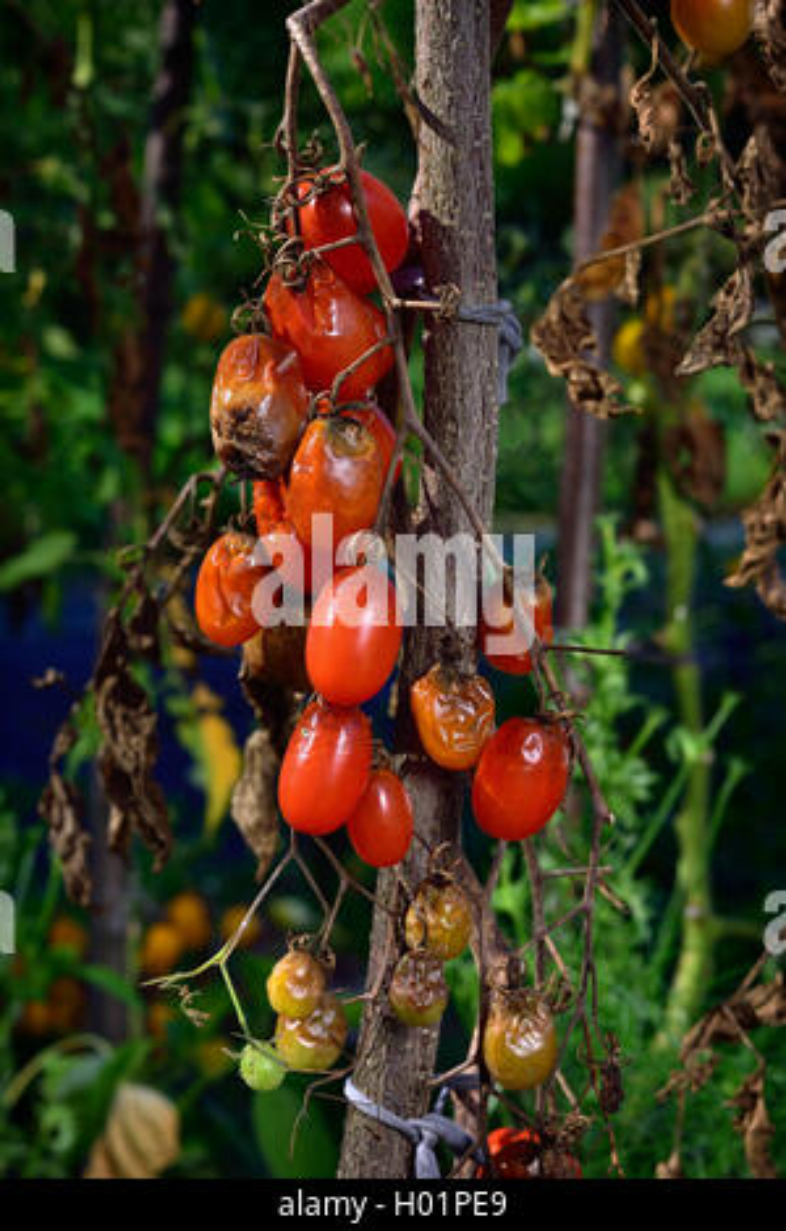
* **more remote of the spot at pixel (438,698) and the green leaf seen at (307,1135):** green leaf seen at (307,1135)
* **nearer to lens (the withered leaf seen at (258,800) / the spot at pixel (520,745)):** spot at pixel (520,745)
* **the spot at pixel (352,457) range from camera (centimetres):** 69.4
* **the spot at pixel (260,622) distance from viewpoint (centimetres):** 76.4
